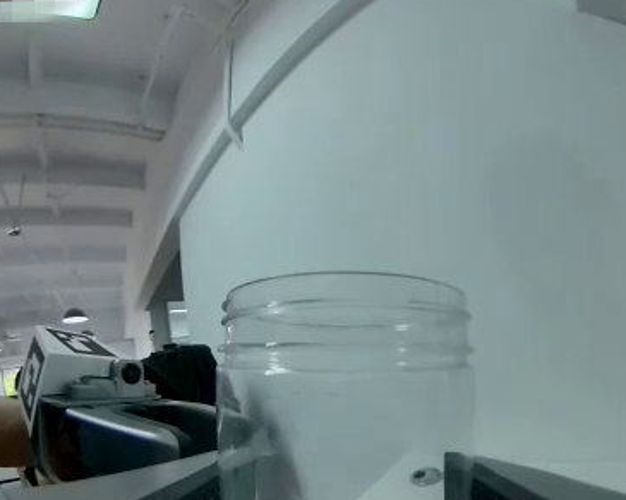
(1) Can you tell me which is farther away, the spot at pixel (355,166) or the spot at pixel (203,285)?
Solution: the spot at pixel (203,285)
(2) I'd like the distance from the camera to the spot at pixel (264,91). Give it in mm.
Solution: around 1136 mm
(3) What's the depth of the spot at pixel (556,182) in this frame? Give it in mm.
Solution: around 346 mm
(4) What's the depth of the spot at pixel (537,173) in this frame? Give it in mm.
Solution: around 372 mm
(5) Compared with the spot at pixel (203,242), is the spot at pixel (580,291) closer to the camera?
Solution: yep
